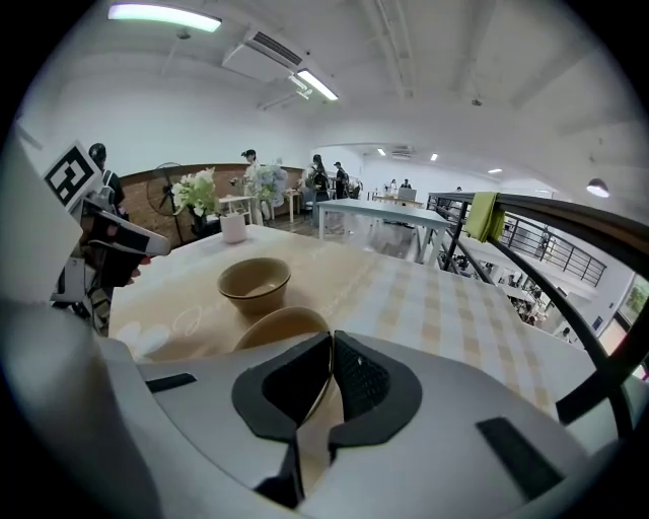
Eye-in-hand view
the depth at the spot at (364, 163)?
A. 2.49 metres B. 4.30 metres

B

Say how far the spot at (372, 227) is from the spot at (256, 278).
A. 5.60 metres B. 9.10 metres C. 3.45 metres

C

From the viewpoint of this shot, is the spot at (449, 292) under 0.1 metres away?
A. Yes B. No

B

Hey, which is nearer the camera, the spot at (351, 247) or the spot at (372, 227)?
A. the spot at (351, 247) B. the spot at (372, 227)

A

